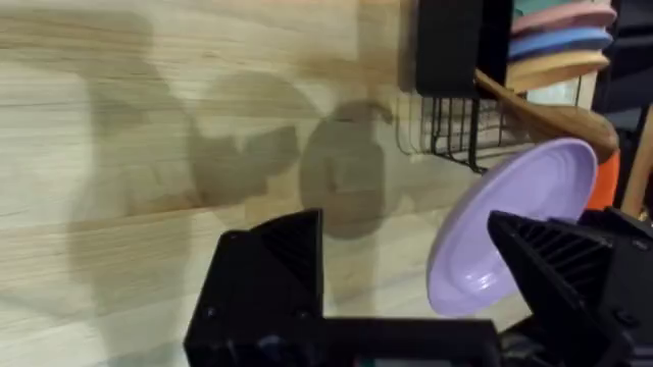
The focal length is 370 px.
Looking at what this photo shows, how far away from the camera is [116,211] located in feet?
1.091

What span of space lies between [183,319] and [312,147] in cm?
23.6

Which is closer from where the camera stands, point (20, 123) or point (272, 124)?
point (20, 123)

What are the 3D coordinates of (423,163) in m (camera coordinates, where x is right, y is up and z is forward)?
(0.153, 0.036, 0.567)

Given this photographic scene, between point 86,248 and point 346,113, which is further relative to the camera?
point 346,113

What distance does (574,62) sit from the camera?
0.442 m

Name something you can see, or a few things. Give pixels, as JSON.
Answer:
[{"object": "plate", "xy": [478, 245]}]

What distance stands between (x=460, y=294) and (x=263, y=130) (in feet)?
0.823

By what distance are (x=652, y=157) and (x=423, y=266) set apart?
5.095 ft

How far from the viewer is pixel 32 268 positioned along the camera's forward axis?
30.4 cm

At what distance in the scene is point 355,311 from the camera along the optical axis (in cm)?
54.5

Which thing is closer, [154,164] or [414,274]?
[154,164]

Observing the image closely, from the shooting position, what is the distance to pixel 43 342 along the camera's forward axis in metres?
0.319

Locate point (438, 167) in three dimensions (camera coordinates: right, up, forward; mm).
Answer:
(181, 31, 589)

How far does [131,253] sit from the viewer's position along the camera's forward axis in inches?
13.64

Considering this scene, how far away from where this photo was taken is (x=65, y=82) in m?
0.294

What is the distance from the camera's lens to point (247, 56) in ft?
1.233

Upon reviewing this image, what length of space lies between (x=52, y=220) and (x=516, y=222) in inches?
13.41
